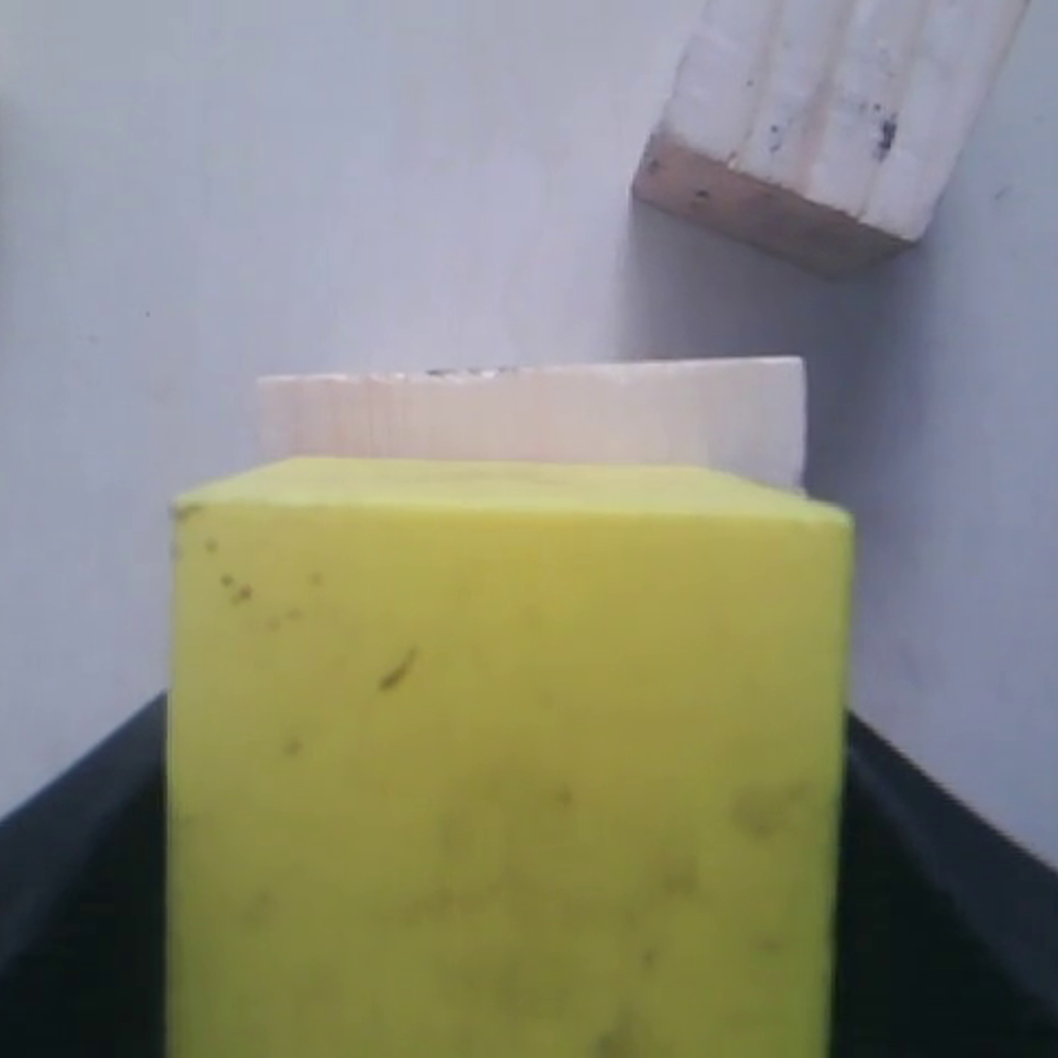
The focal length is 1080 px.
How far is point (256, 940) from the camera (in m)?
0.086
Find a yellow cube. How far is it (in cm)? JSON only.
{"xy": [510, 717], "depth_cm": 8.6}
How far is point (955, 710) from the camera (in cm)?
23.5
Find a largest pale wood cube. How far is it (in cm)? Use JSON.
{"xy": [814, 131], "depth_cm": 18.2}
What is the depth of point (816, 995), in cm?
8.9
